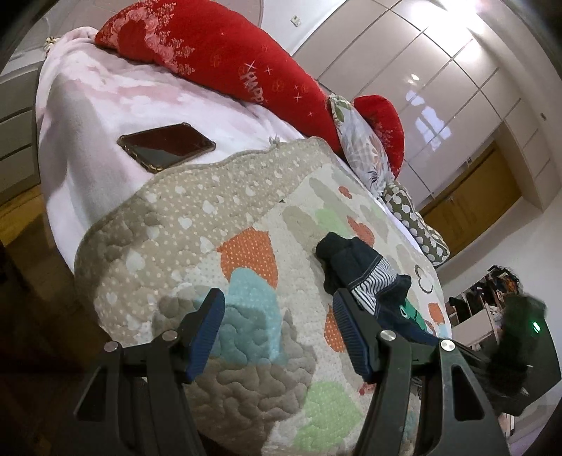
Q: How far away from the viewer does the heart-patterned quilt near (196,252) sit?
A: 173 millimetres
Q: In terms of distance from the camera, does the spot at pixel (239,62) exceed the phone near (165,147)? True or false?
A: true
Q: Which is further into the scene, the spot at pixel (251,112) or the spot at pixel (269,292)?
A: the spot at pixel (251,112)
Q: Give me the depth of the spot at pixel (305,115).
A: 619 millimetres
Q: Relative to the camera, is the spot at pixel (198,161) farther off than the spot at pixel (372,136)? True or false?
A: false
Q: Need depth of the spot at pixel (208,59) from the camera.
A: 403 millimetres
